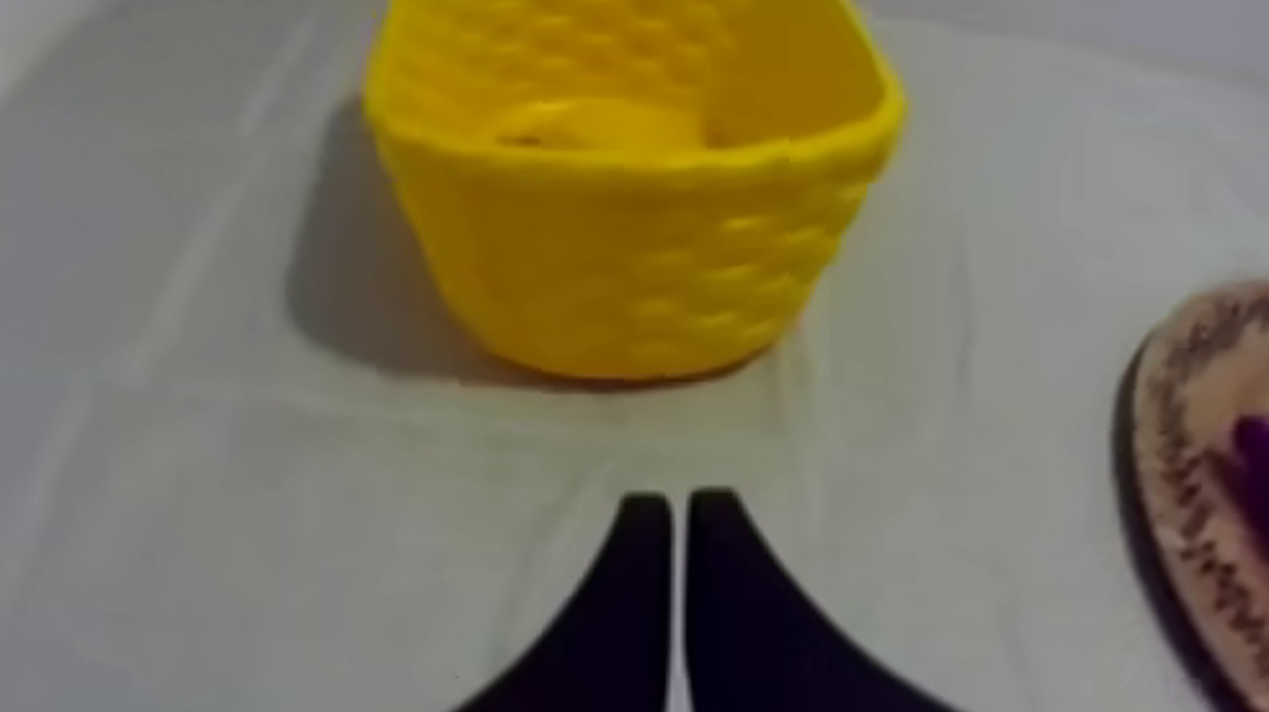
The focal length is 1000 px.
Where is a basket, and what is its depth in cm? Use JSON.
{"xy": [625, 163], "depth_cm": 29.6}
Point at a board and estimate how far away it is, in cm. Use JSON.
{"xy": [1244, 499], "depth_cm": 35.9}
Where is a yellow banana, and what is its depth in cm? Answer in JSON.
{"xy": [584, 122], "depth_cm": 51.2}
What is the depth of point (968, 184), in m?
0.533
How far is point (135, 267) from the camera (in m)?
0.418
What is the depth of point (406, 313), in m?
0.410
